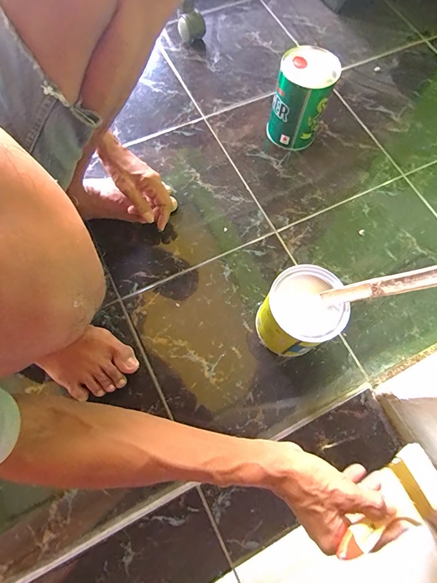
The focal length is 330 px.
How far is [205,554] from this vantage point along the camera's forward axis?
42.3cm

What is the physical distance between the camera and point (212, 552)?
1.393 feet

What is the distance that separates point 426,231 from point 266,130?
1.218 ft

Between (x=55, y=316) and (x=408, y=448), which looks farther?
(x=408, y=448)

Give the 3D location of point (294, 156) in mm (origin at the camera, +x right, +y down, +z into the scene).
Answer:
(153, -272, 666)

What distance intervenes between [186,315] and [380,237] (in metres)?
0.39

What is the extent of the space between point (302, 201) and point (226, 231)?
6.44 inches

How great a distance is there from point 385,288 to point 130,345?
1.228 feet

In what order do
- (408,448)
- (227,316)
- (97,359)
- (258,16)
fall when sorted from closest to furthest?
(408,448)
(97,359)
(227,316)
(258,16)

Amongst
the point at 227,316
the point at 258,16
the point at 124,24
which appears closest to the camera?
the point at 124,24

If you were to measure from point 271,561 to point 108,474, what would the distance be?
283mm

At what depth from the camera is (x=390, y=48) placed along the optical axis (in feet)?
2.66

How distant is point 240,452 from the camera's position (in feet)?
1.07

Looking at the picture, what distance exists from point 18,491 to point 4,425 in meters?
0.29

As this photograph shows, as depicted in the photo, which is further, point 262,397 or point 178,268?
point 178,268

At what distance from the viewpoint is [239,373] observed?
20.33 inches

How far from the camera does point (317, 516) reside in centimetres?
30.4

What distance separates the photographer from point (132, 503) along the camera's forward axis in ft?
1.47

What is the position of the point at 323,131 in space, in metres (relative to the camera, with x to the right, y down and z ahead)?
(0.221, -0.337, 0.692)

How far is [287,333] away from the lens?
0.42 meters

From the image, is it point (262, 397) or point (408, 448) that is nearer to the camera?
point (408, 448)

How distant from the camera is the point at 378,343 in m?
0.54

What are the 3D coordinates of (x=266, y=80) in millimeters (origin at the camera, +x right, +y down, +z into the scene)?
(107, -471, 736)
